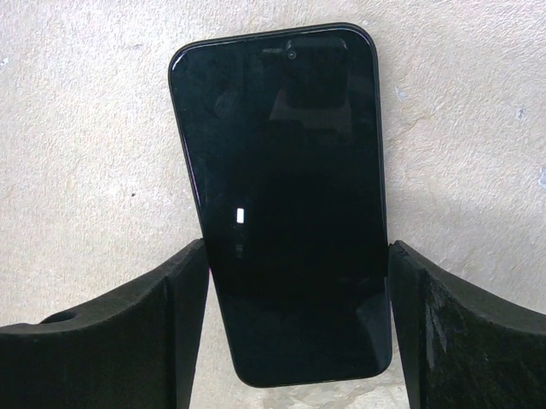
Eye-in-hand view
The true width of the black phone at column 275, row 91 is 70 millimetres.
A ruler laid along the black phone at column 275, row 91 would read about 143 millimetres.
